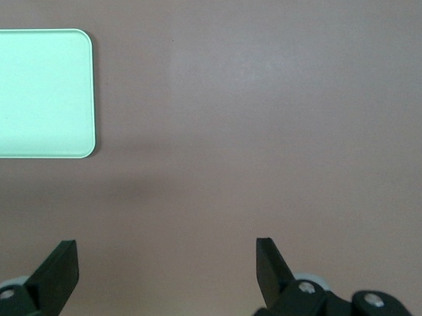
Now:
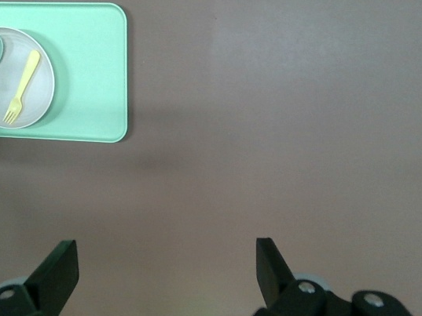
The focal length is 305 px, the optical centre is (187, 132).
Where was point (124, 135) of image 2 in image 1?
[92, 150]
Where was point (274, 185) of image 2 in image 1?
[236, 191]
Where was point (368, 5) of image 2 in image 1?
[305, 26]
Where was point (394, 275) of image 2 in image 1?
[352, 269]
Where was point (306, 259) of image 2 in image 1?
hidden
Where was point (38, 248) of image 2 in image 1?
[10, 270]
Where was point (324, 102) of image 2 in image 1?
[274, 111]
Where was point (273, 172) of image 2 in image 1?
[234, 178]
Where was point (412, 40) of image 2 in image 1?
[345, 54]
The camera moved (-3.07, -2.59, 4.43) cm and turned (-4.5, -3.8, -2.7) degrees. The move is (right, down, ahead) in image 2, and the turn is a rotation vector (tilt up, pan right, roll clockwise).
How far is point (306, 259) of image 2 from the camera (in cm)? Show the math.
Match in image 1: hidden, so can't triangulate
Depth ≈ 62.6 cm
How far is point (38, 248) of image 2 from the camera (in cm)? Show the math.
Match in image 1: (10, 270)
Lens distortion: small
With the camera's turn undone = (10, 270) rotated by (4.5, 3.8, 2.7) degrees = (36, 230)
Shift in y = 230 - 248 = -18 px
Pixels from centre = 230 - 132 = 98 px
Depth = (focal length × move down - pixels from centre × move ahead) / shift = (305 × (-2.59) - 98 × 4.43) / (-18) = (-789.95 - 434.14) / (-18) = -1224.09 / (-18) = 68.0 cm
